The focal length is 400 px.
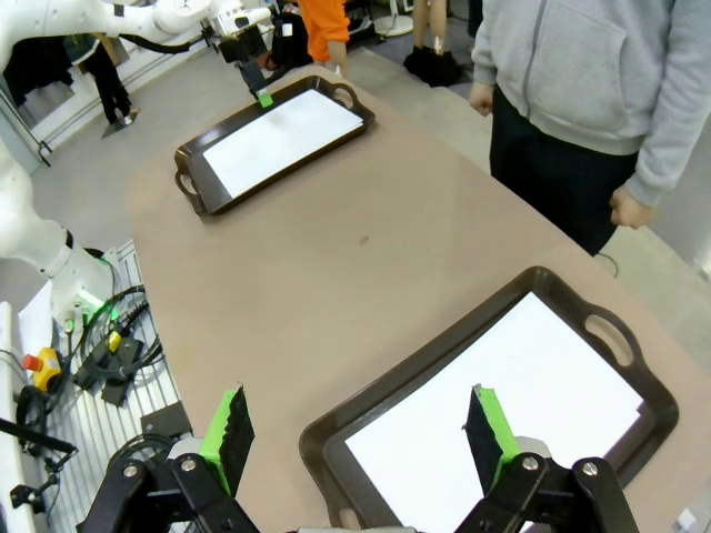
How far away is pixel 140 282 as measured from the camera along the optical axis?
0.851m

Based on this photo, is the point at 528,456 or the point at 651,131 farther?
the point at 651,131

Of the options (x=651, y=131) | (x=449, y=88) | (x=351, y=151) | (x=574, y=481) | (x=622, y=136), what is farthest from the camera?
(x=449, y=88)

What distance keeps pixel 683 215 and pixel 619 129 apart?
1421mm

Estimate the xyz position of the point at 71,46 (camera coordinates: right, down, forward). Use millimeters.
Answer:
(-2283, -1851, 2219)

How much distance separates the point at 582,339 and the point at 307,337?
365mm

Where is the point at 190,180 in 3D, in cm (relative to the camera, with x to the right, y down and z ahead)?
(-35.2, -20.5, 78.4)

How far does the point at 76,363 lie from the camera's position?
0.731 m

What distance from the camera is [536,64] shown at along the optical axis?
531 mm

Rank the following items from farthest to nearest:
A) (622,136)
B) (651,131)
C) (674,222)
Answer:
(674,222)
(622,136)
(651,131)

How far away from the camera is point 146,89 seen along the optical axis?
10.852 feet

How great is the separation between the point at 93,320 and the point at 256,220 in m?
0.477

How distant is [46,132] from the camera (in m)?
3.047

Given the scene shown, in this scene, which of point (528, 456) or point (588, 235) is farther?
point (588, 235)

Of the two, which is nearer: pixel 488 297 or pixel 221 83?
pixel 488 297

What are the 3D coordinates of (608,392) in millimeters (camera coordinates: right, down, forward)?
(305, 140, 406)

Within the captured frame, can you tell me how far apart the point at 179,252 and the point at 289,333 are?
29.2 centimetres

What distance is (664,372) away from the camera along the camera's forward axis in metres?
0.400

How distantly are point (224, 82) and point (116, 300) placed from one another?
105.73 inches

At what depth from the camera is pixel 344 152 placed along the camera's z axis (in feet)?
2.401

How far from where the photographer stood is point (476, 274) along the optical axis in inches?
21.18

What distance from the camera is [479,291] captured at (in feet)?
1.717

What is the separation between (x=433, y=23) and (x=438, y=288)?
2115 millimetres
